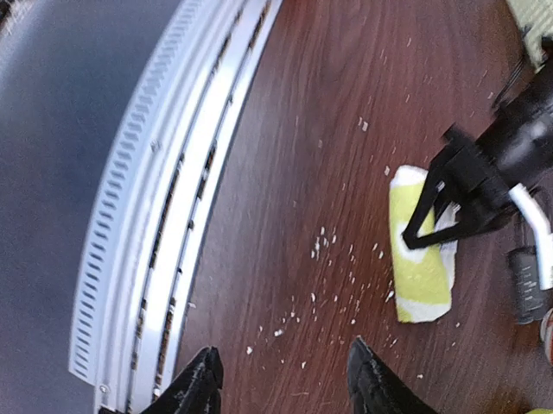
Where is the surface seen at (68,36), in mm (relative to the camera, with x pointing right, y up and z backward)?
(-315, 251, -305)

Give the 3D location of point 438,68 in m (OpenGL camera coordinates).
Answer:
(0.193, 0.167, -0.296)

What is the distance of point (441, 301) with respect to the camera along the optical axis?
0.700 feet

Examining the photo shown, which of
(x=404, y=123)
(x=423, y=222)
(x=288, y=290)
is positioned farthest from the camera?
(x=404, y=123)

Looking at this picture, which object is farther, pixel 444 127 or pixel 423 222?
pixel 444 127

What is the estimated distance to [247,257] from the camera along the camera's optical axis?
10.42 inches

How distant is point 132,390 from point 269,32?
43.0 centimetres

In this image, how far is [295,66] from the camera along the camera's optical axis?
294mm

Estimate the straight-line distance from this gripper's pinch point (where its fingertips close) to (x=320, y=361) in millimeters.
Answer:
187

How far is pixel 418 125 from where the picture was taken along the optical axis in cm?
28.4

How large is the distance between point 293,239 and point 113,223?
0.597ft

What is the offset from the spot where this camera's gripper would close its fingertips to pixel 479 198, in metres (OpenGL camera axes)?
(0.130, 0.059, -0.072)

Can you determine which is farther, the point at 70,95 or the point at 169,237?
the point at 70,95

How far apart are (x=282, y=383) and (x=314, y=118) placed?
0.864 feet

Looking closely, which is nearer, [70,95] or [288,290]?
[288,290]

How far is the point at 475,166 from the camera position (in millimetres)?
158

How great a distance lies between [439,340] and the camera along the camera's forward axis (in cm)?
25.1

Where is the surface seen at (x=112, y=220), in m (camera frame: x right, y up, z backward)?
(-0.171, -0.015, -0.265)

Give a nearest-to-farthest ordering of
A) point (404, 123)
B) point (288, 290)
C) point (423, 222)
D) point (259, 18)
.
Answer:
point (423, 222) → point (288, 290) → point (404, 123) → point (259, 18)

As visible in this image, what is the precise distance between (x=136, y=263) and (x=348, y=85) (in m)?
0.28

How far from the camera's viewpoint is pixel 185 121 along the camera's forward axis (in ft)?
0.93

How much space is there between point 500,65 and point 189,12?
430mm

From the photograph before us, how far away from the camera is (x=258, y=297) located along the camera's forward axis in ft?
0.85

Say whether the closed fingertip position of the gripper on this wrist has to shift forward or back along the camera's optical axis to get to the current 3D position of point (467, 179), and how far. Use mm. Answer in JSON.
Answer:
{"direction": "forward", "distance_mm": 74}

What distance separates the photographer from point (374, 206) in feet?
0.89

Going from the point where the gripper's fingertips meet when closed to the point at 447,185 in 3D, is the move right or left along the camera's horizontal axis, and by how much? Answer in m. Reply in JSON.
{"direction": "right", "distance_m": 0.121}

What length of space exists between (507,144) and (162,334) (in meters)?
0.33
